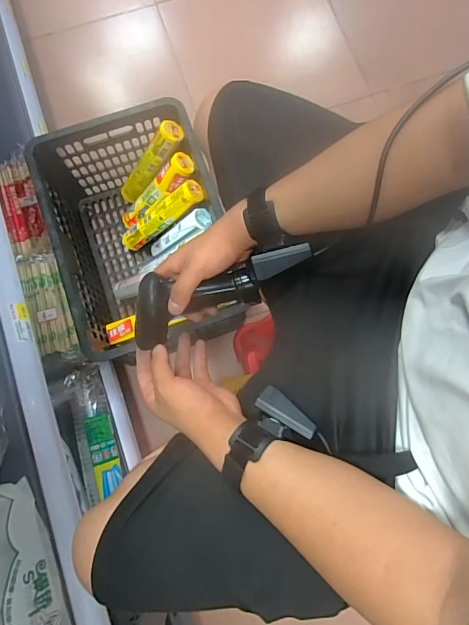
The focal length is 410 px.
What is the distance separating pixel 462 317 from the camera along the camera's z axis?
0.337 m

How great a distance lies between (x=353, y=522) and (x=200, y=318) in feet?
0.947

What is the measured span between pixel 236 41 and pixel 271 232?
102.5cm

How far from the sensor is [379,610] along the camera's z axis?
0.287m

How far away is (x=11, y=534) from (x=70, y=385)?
13.08 inches

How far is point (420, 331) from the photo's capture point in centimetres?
36.2

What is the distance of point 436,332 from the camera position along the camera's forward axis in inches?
13.70

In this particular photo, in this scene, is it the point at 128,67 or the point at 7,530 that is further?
the point at 128,67

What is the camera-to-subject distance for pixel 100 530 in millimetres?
424

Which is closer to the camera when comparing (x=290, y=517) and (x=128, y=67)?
(x=290, y=517)

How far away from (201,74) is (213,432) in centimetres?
117.5

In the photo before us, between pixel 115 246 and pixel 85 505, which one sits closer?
pixel 85 505

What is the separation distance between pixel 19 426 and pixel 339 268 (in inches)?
18.63

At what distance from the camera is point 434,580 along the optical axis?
276 millimetres

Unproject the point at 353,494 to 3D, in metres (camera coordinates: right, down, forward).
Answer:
(0.099, 0.152, 0.340)

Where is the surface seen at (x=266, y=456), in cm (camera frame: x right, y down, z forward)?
(3.0, 13.3, 37.7)

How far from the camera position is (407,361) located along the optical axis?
36.5 centimetres

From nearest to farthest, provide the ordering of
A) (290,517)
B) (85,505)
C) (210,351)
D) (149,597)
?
(290,517) → (149,597) → (85,505) → (210,351)

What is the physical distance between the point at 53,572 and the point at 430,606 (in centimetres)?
44.2

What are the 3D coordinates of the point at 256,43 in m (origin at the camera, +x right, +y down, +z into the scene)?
(0.065, -0.790, 1.198)

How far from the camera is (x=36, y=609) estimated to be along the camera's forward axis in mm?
476

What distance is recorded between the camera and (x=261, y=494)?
362 millimetres

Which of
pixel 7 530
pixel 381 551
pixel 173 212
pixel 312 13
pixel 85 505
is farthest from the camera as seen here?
pixel 312 13
